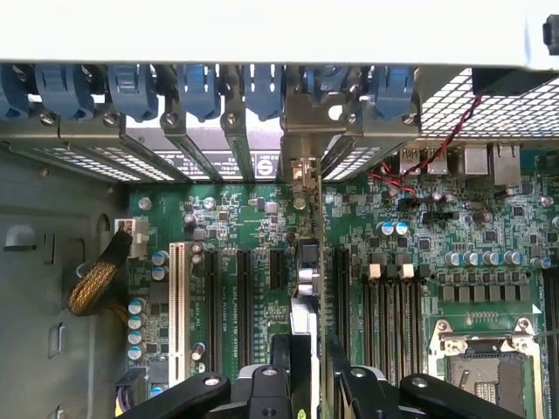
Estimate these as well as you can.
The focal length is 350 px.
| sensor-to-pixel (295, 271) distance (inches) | 9 |
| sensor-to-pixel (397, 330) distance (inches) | 9 |
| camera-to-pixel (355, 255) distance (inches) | 9 |
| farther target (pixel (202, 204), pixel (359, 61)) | pixel (202, 204) |
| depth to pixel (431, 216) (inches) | 9 |
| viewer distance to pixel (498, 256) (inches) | 9 |
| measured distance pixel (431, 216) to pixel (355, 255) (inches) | 2 |
